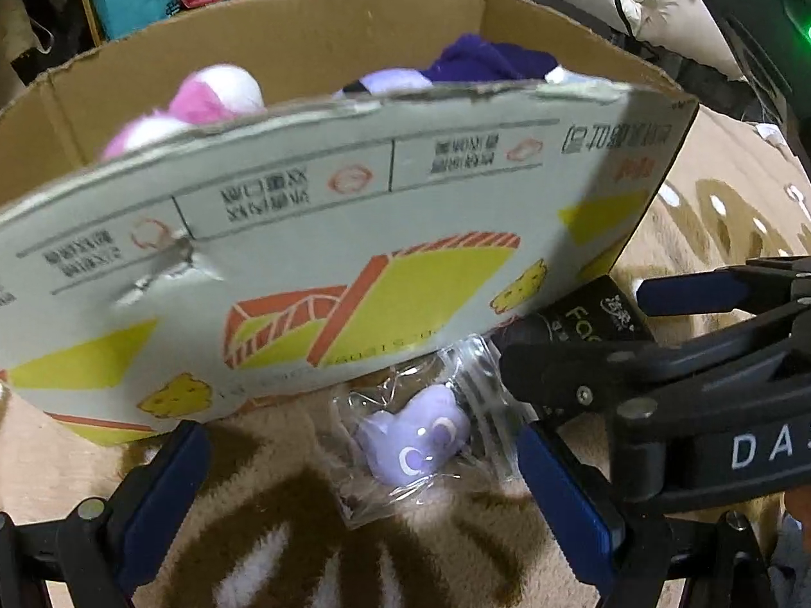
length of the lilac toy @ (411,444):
39 mm
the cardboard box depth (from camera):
83 mm
